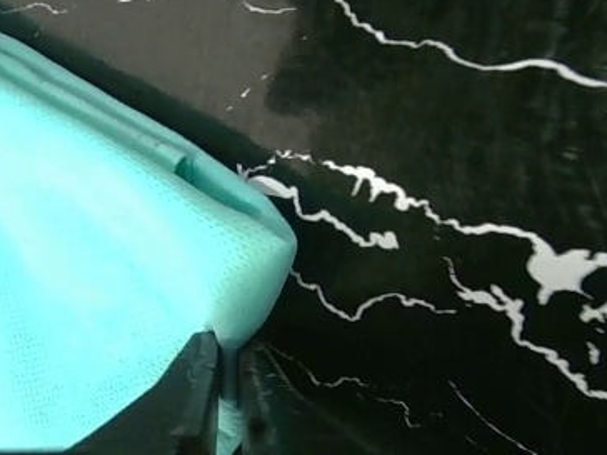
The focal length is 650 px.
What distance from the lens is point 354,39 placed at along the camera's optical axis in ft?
0.411

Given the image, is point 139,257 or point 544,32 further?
point 139,257

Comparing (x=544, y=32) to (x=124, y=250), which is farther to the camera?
(x=124, y=250)

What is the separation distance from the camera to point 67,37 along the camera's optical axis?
6.92 inches

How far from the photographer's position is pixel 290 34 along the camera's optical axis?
0.133 metres

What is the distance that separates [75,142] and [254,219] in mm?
51

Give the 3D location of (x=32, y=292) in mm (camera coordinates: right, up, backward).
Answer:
(-74, -18, -171)

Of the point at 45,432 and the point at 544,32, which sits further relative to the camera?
the point at 45,432

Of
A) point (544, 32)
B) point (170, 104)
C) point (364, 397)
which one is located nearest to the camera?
point (544, 32)

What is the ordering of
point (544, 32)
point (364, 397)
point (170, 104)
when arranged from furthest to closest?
1. point (170, 104)
2. point (364, 397)
3. point (544, 32)

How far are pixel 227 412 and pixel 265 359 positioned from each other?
0.026 metres

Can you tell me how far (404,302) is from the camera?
126 millimetres

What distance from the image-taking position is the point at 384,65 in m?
0.122

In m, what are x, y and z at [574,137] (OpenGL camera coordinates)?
(0.041, 0.014, -0.105)

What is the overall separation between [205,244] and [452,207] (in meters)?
0.048

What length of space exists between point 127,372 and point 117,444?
0.074m

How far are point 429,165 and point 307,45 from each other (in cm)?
3.5

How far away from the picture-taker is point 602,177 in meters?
0.104

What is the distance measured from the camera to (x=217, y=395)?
0.434 feet

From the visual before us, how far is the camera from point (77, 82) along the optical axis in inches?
6.70

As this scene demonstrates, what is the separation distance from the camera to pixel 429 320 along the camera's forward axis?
0.124 metres

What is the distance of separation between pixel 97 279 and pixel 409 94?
0.087 m

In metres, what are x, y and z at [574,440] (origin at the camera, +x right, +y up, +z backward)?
(0.045, -0.036, -0.111)
